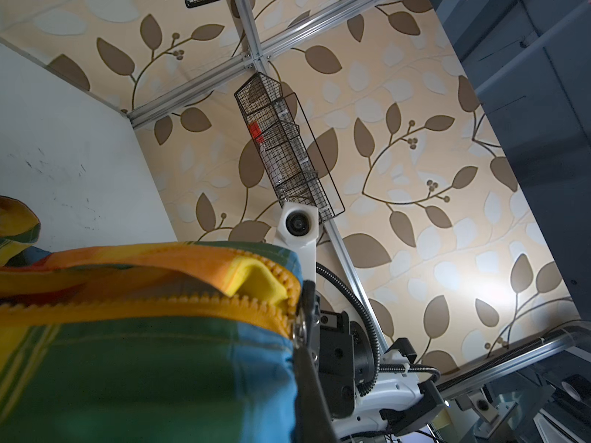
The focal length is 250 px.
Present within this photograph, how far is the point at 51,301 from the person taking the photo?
86mm

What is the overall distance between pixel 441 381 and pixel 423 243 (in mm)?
361

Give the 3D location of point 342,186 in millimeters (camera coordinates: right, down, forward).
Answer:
(136, -95, 727)

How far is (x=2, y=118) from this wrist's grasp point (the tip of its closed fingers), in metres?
0.537

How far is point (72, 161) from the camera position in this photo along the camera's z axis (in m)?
0.443

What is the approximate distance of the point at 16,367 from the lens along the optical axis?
71 millimetres

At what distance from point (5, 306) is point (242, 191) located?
68.0 centimetres

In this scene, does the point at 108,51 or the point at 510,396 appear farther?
the point at 510,396

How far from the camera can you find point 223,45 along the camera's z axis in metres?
0.663

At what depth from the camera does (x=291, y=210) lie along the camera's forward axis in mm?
247

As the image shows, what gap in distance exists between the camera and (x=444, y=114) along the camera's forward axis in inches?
28.40

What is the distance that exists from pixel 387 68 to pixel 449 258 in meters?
0.546

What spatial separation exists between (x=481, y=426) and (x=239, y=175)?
0.927 meters

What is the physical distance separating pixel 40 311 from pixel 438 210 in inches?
31.76

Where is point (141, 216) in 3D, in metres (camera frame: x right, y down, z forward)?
(-0.359, -0.010, 0.568)

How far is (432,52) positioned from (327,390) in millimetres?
881

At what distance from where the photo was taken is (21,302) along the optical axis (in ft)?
0.275

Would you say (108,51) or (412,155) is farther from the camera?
(412,155)

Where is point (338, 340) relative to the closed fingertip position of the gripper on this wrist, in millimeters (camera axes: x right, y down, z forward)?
(38, 41, 110)

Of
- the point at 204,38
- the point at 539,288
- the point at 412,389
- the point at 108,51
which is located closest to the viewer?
the point at 412,389

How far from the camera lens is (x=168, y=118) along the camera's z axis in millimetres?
762

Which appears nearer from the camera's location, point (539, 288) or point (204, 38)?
point (204, 38)

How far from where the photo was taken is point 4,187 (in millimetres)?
321

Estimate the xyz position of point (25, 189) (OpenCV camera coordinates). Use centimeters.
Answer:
(-38.6, -4.2, 34.6)

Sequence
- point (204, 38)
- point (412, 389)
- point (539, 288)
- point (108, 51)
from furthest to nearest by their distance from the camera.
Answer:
point (539, 288), point (204, 38), point (108, 51), point (412, 389)

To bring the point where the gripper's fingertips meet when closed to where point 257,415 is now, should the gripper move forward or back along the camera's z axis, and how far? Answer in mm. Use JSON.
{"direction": "back", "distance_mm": 28}

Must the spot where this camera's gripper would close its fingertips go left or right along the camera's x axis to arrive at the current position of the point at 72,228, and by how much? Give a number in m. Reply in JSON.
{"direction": "left", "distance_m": 0.356}
